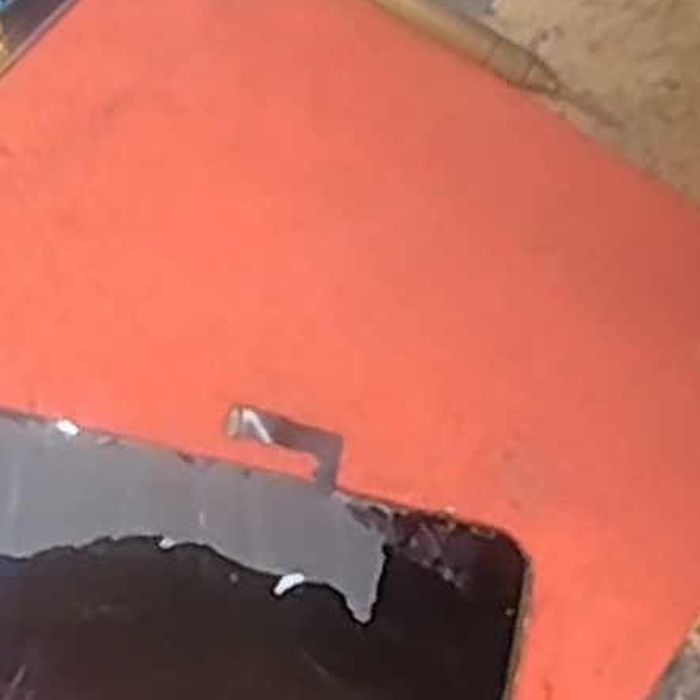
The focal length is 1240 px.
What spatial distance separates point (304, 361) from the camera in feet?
0.940

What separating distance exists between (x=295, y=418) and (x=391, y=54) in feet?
0.303

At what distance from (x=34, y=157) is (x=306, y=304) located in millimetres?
76

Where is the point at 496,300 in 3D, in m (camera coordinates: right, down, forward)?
(0.033, -0.012, 0.290)

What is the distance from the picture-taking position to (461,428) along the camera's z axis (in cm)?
28.4

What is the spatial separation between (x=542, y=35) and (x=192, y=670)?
0.173 m

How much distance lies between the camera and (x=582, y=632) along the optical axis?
273 millimetres

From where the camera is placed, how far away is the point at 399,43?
0.302 meters

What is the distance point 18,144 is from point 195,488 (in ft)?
0.310

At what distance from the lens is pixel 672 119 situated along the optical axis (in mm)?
307

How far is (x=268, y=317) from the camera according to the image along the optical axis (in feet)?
0.947

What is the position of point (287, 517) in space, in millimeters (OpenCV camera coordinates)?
(-14, 36, 277)

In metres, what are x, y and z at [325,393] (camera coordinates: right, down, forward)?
(-0.006, 0.010, 0.286)

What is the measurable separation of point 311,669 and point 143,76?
0.472 feet

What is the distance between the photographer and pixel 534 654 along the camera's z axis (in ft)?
0.894

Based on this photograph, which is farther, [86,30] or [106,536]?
[86,30]

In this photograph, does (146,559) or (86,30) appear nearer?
(146,559)

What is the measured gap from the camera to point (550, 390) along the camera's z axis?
0.286 metres

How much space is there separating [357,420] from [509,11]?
11.2 centimetres

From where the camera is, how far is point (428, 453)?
0.283 meters
